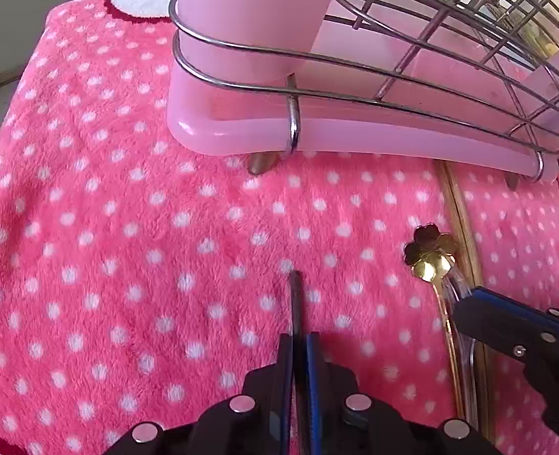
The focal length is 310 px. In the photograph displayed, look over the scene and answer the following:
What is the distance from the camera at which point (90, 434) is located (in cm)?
8.9

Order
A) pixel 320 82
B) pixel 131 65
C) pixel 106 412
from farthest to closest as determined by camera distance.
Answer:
pixel 131 65 > pixel 320 82 > pixel 106 412

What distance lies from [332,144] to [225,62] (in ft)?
0.182

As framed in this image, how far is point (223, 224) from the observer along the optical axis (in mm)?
136

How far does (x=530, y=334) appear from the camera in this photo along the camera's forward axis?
0.090 m

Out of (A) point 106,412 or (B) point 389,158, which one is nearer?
(A) point 106,412

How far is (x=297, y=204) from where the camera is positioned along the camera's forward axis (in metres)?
0.146

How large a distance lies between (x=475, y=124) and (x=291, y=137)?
0.347ft

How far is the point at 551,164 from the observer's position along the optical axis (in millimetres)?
163

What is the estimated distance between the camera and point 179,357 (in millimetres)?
111

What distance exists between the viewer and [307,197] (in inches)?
5.84

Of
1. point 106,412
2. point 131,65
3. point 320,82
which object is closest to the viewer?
point 106,412

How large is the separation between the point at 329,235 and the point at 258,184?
4.1 cm

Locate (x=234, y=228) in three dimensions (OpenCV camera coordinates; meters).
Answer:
(-0.019, 0.000, 0.135)

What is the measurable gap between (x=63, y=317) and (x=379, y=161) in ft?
0.570

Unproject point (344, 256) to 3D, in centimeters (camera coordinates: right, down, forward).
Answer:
(3.0, 1.3, 14.1)

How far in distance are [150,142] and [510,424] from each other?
0.853ft

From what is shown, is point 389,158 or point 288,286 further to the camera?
point 389,158

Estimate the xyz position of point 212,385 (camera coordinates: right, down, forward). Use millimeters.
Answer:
(-27, 61, 109)

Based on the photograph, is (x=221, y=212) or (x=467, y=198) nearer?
(x=221, y=212)

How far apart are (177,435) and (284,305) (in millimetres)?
71

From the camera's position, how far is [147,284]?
118 millimetres

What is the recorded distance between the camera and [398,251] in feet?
0.487
